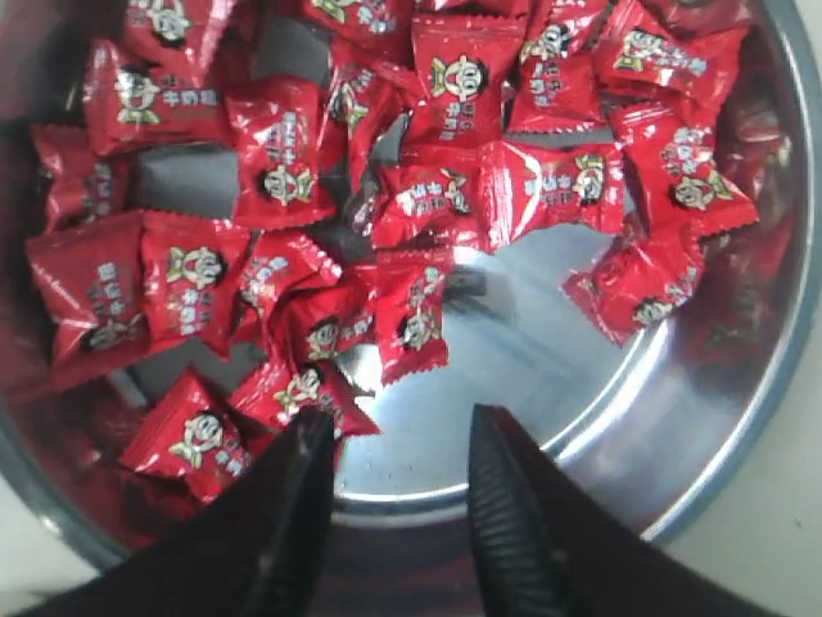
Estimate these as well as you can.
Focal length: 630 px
[request] If this photo were mirrored horizontally, on which side of the gripper would the red candy at [90, 185] appear, left or right?
[reply] Right
[request] Assuming grippers parked at each side edge of the image and the closer one picks things up, will the left gripper pick up the steel bowl at [649, 420]?
[reply] No
[request] Which of the image's two halves, left or right, should you print if you want the part of the steel bowl at [649, 420] out of the print?
[reply] Left
